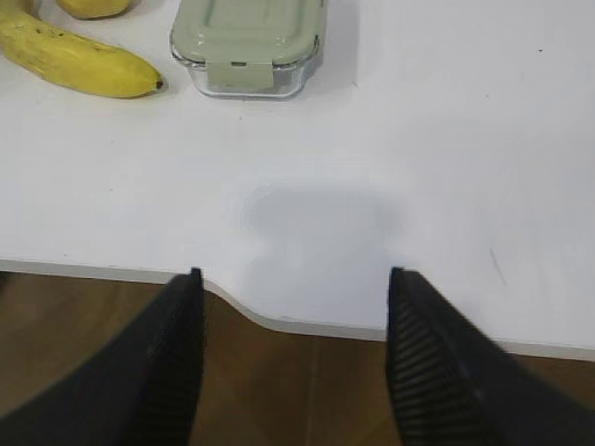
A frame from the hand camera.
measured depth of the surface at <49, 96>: 44 cm
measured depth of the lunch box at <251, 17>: 40 cm
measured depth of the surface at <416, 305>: 10 cm
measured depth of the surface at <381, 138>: 41 cm
